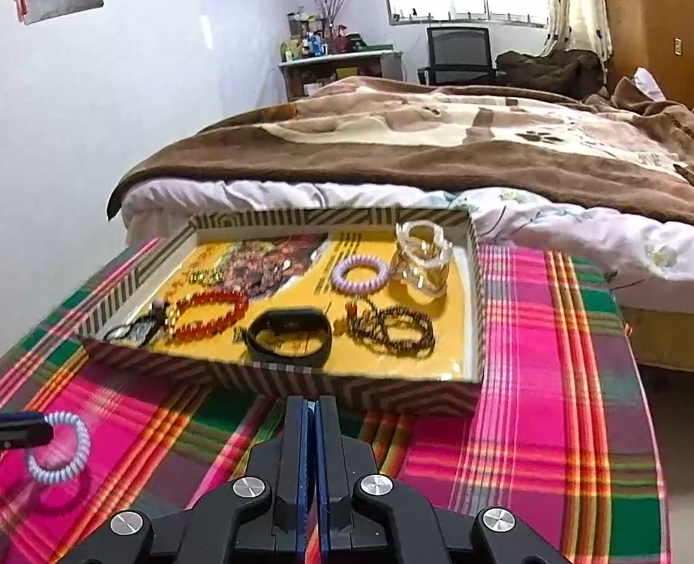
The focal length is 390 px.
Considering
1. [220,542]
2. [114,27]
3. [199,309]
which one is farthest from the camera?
[114,27]

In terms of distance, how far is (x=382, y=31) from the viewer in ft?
7.902

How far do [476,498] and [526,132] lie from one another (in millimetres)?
1088

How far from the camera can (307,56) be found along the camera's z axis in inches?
94.71

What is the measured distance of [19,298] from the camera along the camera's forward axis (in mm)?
1045

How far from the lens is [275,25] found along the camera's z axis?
2.273 m

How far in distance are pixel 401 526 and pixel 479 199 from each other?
61.2 cm

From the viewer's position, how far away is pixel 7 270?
3.239ft

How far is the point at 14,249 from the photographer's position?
1.011 meters

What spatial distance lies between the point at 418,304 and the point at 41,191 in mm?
1440

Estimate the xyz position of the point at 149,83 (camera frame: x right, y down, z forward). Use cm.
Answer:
(-87.2, -93.8, 146.8)

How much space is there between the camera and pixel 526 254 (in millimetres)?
370

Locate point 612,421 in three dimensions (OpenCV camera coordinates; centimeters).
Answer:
(17.5, 8.5, 20.0)

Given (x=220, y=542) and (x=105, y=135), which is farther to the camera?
(x=105, y=135)

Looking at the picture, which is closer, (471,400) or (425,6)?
(471,400)

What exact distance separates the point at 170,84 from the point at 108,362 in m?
1.774

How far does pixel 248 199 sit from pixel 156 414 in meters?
0.548

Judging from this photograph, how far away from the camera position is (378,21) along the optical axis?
7.787 ft

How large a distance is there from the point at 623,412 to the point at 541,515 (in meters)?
0.099

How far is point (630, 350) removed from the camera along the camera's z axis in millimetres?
246

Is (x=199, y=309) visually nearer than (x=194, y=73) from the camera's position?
Yes

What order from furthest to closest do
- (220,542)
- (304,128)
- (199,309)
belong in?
(304,128) > (199,309) > (220,542)

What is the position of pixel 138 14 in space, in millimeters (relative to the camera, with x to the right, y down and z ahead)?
(-900, -1261, 1297)
